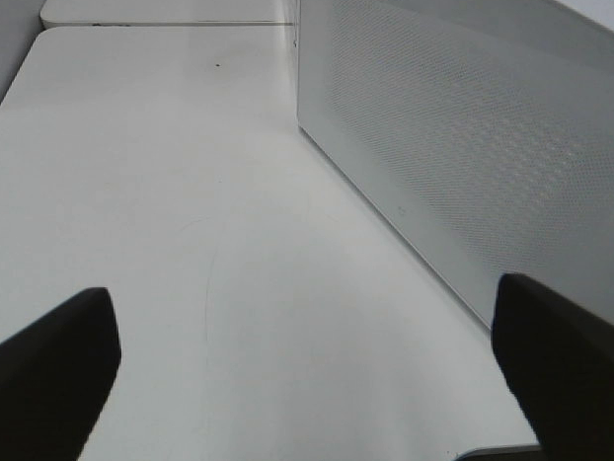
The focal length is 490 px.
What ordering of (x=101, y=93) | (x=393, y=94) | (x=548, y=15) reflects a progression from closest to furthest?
(x=548, y=15) → (x=393, y=94) → (x=101, y=93)

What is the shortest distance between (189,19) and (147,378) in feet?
1.764

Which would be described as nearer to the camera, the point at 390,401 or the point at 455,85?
the point at 455,85

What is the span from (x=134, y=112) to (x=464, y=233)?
402mm

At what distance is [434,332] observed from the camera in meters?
0.399

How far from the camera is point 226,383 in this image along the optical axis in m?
0.369

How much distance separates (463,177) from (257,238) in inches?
7.76

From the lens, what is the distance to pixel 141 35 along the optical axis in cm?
67.4

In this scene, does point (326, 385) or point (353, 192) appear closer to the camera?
point (326, 385)

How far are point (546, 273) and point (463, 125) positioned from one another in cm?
10.9

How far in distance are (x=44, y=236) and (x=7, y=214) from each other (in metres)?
0.051

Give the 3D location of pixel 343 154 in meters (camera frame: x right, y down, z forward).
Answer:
(0.036, -0.077, 0.487)

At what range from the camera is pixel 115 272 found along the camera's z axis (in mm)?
427

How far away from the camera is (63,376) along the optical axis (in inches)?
3.88

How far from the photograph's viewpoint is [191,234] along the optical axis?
0.456 metres

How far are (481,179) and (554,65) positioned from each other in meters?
0.096

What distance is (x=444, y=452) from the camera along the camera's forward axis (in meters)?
0.344

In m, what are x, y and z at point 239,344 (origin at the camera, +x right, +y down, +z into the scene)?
(-0.053, 0.089, 0.389)

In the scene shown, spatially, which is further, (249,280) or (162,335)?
(249,280)

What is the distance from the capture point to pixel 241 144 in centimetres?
53.6

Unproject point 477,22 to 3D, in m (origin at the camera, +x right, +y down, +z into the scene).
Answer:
(0.099, -0.121, 0.281)

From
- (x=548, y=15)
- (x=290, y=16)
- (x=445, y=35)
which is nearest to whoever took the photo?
(x=548, y=15)

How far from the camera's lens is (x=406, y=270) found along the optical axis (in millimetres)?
436
